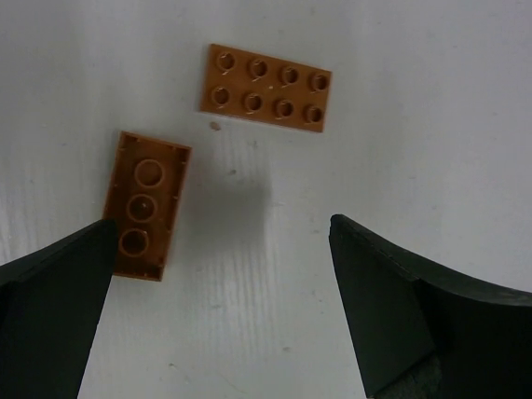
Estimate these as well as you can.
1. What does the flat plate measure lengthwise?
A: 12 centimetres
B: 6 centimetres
B
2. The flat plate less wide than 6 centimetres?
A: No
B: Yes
B
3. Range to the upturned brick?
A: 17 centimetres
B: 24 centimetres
A
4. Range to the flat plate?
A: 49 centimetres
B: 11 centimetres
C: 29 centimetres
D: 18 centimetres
D
